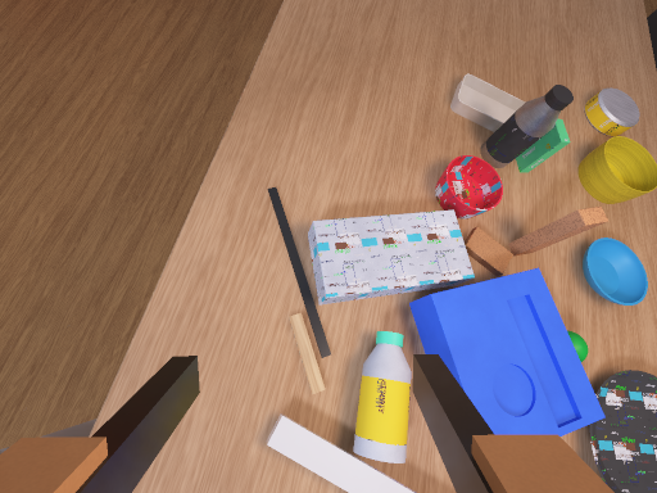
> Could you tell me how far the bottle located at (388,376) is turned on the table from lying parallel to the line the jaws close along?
80 degrees
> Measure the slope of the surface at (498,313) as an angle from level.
0 degrees
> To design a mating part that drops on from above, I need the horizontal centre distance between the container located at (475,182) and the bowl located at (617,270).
9.7 inches
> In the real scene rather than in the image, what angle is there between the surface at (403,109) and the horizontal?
0 degrees
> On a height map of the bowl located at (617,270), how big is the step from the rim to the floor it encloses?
0.9 inches
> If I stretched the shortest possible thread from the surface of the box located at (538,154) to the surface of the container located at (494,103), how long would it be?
0.7 inches
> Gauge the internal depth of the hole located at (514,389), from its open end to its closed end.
0.2 inches
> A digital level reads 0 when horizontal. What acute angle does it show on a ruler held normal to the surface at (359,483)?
90 degrees
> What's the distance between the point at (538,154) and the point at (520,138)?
2.4 inches
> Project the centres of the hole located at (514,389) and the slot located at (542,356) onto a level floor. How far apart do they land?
2.2 inches
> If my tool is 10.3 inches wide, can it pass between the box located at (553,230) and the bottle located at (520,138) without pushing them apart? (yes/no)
No
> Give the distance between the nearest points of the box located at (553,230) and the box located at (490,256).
0.4 inches
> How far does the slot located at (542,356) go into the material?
0.3 inches
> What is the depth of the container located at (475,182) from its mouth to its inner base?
1.3 inches
